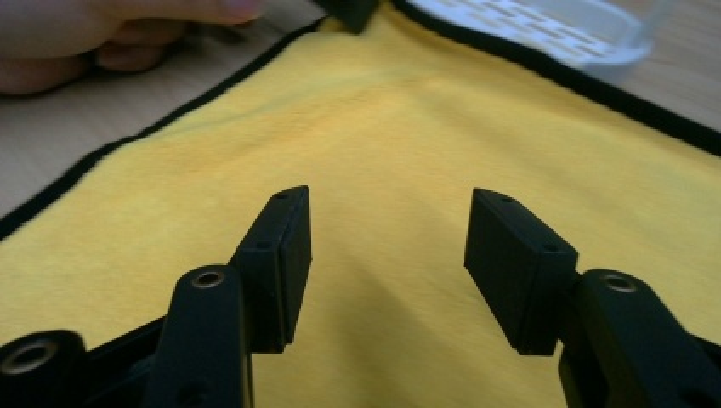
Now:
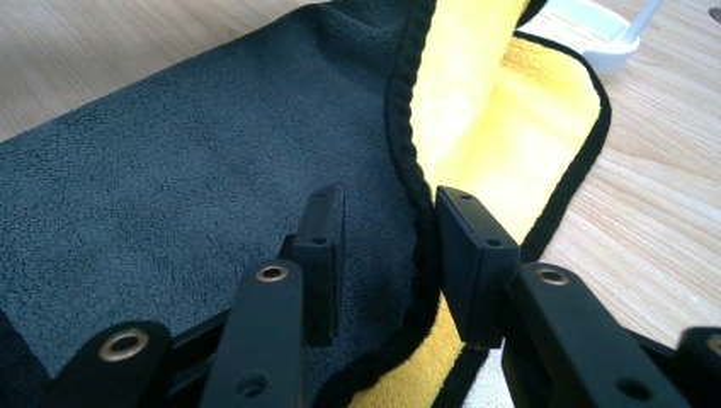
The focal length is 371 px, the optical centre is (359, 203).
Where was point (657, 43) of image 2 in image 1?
[671, 35]
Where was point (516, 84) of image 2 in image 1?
[503, 108]
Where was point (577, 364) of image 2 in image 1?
on the gripper
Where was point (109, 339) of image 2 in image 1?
on the gripper
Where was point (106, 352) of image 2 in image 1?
on the gripper
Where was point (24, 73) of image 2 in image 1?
out of view
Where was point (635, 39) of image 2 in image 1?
[644, 42]
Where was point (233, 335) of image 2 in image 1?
on the gripper
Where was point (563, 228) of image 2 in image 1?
hidden
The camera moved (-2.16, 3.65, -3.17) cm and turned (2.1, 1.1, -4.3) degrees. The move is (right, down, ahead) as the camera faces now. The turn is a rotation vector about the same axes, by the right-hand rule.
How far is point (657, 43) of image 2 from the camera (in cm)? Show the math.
In image 1: (671, 35)
Lens distortion: small
Without the rotation = (671, 35) rotated by (-2.1, -1.1, 4.3) degrees = (665, 76)
Parallax in y = 76 - 43 = 33 px
Pixels from centre = 76 - 203 = -127 px
Depth = (focal length · move down - pixels from centre · move ahead) / parallax = (371 · 3.65 - (-127) · (-3.17)) / 33 = (1354.15 - 402.59) / 33 = 951.56 / 33 = 28.8 cm
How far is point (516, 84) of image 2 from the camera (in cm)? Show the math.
In image 1: (503, 108)
Lens distortion: small
Without the rotation = (503, 108) rotated by (-2.1, -1.1, 4.3) degrees = (500, 134)
Parallax in y = 134 - 84 = 50 px
Pixels from centre = 134 - 203 = -69 px
Depth = (focal length · move down - pixels from centre · move ahead) / parallax = (371 · 3.65 - (-69) · (-3.17)) / 50 = (1354.15 - 218.73) / 50 = 1135.42 / 50 = 22.7 cm
